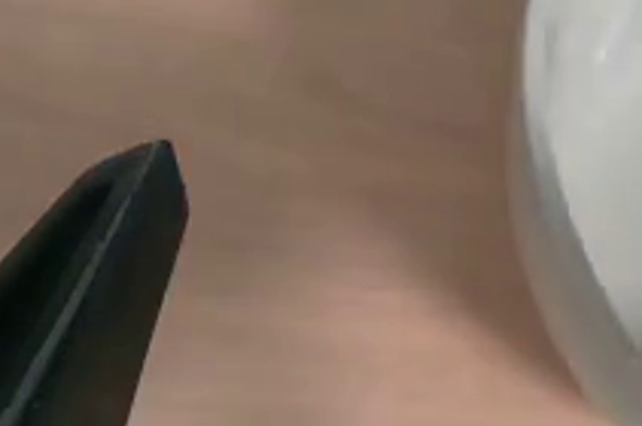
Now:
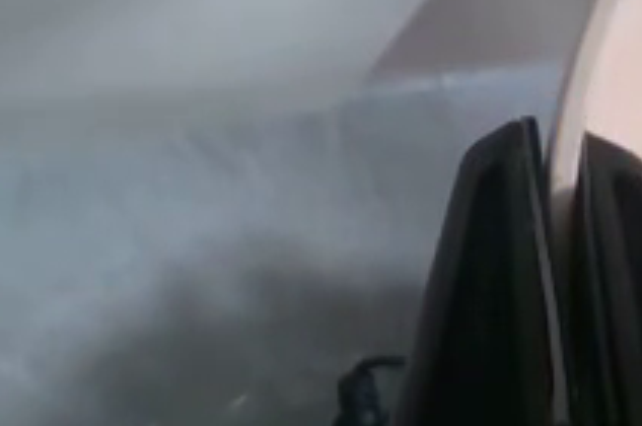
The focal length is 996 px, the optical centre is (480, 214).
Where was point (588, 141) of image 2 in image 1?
on the gripper
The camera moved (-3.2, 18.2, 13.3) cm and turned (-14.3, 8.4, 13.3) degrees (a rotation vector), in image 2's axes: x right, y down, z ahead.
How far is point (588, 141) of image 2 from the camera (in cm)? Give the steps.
In image 1: it moves with the camera, so can't triangulate
Depth by eye ~ 11.3 cm
